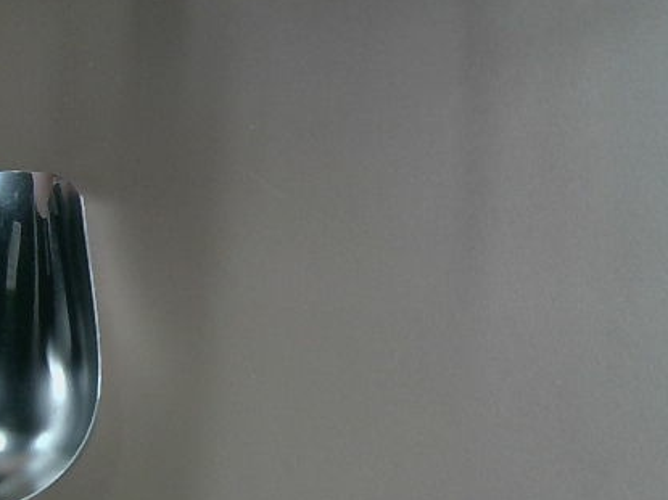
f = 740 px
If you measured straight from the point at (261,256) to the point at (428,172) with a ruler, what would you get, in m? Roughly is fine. Roughly 0.08 meters in a straight line.
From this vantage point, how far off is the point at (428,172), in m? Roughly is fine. The point at (428,172) sits about 0.34 meters away.
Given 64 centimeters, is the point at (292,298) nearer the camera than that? yes
